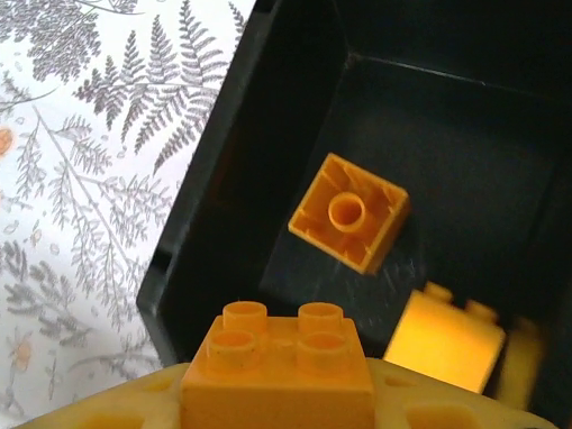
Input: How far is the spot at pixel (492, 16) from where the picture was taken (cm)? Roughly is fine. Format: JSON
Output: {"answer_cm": 14}
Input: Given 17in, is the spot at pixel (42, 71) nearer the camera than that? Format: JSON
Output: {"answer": true}
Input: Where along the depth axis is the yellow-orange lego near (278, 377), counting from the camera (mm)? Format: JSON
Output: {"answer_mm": 71}
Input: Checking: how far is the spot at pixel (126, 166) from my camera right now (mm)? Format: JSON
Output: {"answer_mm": 245}
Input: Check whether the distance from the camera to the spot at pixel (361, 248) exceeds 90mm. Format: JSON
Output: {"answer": true}
